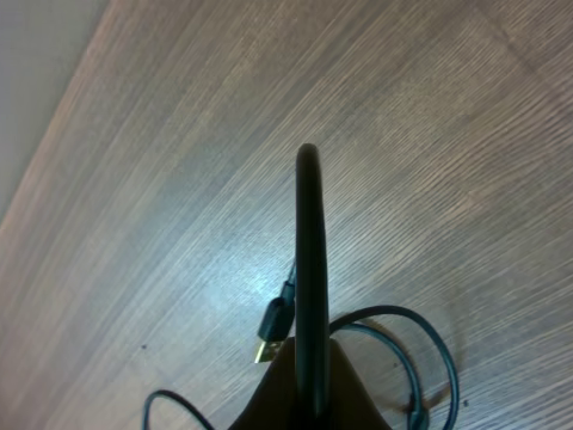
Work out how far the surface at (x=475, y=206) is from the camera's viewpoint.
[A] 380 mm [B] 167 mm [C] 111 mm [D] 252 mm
D

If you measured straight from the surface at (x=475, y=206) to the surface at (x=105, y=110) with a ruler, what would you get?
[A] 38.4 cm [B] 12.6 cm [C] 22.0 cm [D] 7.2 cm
A

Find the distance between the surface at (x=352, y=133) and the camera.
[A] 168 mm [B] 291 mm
B

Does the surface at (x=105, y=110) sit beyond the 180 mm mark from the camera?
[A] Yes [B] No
A

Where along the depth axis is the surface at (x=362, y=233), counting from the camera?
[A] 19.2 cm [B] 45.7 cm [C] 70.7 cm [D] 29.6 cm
D

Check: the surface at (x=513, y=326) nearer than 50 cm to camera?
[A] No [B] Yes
B

